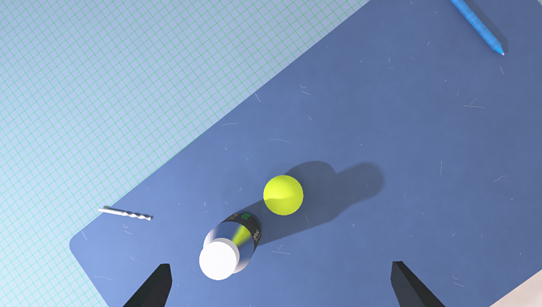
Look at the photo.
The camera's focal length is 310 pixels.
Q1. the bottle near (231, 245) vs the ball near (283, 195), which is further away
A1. The ball.

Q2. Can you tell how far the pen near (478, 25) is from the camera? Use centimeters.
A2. 33.4 centimeters.

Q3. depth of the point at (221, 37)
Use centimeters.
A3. 37.0 centimeters.

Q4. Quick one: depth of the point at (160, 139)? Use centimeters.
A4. 37.2 centimeters.

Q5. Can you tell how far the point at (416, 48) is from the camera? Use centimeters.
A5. 34.6 centimeters.

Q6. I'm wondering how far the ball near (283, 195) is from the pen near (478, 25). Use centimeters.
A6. 27.9 centimeters.

